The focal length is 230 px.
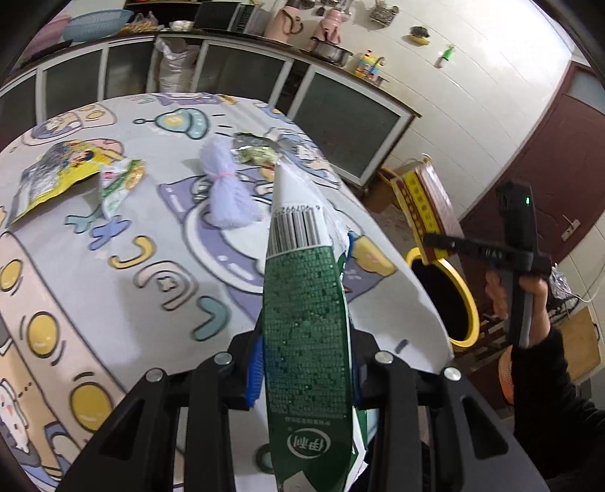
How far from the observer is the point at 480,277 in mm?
1487

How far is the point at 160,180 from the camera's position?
267mm

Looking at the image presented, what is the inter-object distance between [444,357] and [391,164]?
73.78 inches

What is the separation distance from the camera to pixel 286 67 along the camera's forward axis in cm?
98.0

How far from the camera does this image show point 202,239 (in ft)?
0.79

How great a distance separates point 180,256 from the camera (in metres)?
0.22

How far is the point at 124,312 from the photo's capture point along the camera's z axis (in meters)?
0.16

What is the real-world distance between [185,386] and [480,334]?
5.858 ft

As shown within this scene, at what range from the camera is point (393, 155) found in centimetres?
173.5

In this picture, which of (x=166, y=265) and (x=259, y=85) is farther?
(x=259, y=85)

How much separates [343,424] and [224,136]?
0.48 m

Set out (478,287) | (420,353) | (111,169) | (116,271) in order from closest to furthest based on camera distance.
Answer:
(116,271), (111,169), (420,353), (478,287)

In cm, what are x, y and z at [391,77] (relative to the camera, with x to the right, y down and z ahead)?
(67.4, -136.0, 126.5)

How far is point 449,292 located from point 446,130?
164.1 cm

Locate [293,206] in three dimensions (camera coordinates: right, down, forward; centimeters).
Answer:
(-0.4, -2.3, 10.3)

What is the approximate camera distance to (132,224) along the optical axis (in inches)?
8.28

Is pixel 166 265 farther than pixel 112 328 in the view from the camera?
Yes

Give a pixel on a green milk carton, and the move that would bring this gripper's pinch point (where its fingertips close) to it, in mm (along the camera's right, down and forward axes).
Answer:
(305,321), offset (2, -11, -46)
